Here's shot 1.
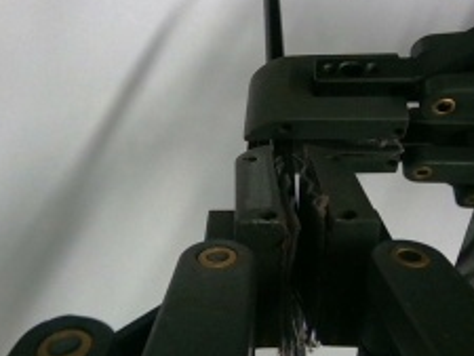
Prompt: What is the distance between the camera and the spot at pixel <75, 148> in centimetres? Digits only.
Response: 20.9

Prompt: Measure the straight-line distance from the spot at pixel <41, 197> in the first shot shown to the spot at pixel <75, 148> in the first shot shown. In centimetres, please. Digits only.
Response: 2.6

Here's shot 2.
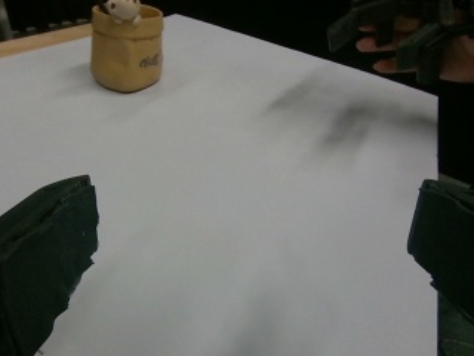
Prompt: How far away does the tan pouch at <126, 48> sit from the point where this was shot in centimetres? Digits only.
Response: 32.6

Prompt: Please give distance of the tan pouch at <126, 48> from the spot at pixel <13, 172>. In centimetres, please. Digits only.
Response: 17.0

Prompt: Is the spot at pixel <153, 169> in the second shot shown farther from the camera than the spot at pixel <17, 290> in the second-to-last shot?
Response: yes

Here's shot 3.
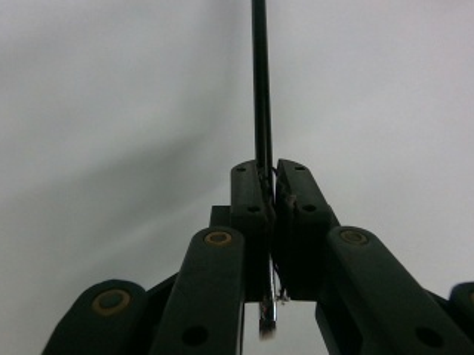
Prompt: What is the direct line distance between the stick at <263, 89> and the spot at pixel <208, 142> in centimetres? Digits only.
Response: 4.3

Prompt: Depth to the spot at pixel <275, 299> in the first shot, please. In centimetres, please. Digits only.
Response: 7.7

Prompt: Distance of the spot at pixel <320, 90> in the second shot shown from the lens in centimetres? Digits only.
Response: 45.5

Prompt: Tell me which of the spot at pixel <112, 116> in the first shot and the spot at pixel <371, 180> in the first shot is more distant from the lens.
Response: spot at pixel <371, 180> in the first shot

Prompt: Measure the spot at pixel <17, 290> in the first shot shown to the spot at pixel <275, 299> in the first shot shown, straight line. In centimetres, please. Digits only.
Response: 15.8

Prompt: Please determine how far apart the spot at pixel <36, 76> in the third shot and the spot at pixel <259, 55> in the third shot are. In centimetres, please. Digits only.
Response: 9.9

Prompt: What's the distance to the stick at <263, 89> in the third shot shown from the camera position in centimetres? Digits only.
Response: 11.8

